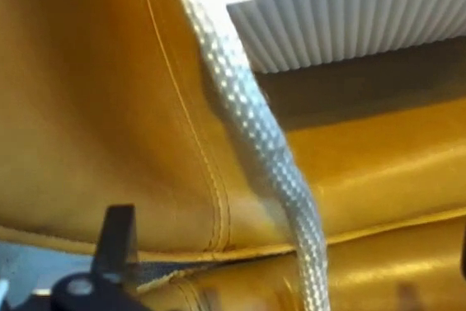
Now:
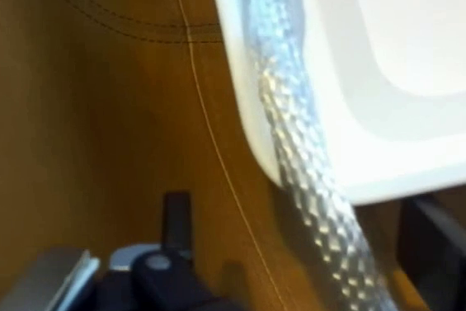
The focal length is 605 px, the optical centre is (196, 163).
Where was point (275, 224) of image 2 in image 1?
[204, 93]
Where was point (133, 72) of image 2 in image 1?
out of view
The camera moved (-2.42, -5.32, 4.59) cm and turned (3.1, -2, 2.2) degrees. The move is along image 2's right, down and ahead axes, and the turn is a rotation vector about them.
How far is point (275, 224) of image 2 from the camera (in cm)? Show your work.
Same point in image 1: (204, 93)
Lens distortion: small
Without the rotation = (204, 93) rotated by (-3.1, 2, -2.2) degrees = (223, 125)
Disparity in y = 125 - 224 = -99 px
Pixels from centre = 125 - 163 = -38 px
Depth = (focal length · move down - pixels from centre · move ahead) / disparity = (605 · (-5.32) - (-38) · 4.59) / (-99) = (-3218.6 - (-174.42)) / (-99) = -3044.18 / (-99) = 30.7 cm
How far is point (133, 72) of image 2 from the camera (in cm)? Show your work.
Same point in image 1: out of view, so can't triangulate
Depth by eye ≈ 30.5 cm
